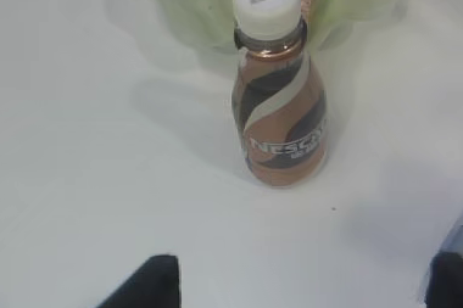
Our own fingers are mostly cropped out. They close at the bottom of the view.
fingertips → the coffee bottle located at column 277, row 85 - 7.9 inches
